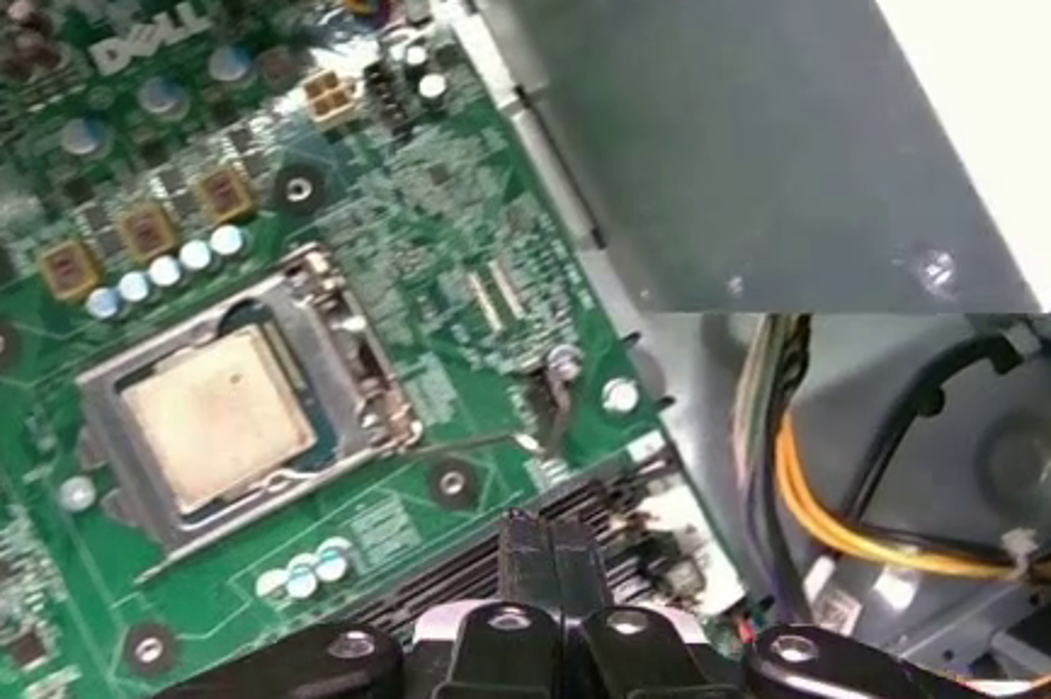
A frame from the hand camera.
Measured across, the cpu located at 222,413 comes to 33 millimetres.
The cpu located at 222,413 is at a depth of 210 millimetres.
